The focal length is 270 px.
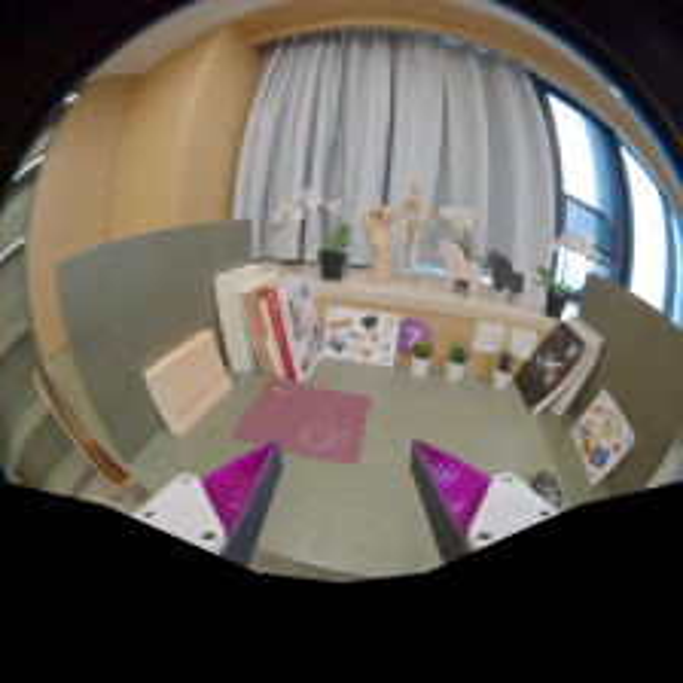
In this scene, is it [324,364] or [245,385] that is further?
[324,364]

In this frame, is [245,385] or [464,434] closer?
[464,434]

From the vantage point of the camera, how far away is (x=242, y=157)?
0.878 metres

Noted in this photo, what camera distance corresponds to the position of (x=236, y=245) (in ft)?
2.163

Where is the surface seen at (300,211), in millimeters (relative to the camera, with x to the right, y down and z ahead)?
(-121, -375, 709)

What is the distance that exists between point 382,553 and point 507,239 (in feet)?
3.657

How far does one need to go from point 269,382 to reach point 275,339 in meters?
0.115

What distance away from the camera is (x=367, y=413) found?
582 millimetres

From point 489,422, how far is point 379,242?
560 mm

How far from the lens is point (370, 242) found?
2.400 feet

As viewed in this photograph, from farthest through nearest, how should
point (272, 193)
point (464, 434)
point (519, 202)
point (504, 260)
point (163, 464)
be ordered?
point (272, 193), point (519, 202), point (504, 260), point (464, 434), point (163, 464)

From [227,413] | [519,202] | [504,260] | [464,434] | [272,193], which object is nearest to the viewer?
[464,434]

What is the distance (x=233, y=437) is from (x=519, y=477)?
23.33 inches

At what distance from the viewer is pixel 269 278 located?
0.704 metres

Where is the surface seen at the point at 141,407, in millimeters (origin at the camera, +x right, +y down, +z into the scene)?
(-401, 133, 408)

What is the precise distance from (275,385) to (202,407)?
0.197 meters

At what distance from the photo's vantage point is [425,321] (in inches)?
28.34

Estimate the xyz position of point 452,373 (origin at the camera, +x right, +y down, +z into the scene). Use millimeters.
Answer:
(310, 92, 699)

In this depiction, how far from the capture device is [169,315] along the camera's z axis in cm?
46.8

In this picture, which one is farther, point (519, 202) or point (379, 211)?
point (519, 202)

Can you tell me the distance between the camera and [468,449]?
47.6 cm

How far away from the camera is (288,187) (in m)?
0.899

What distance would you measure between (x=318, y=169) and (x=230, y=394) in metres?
0.874
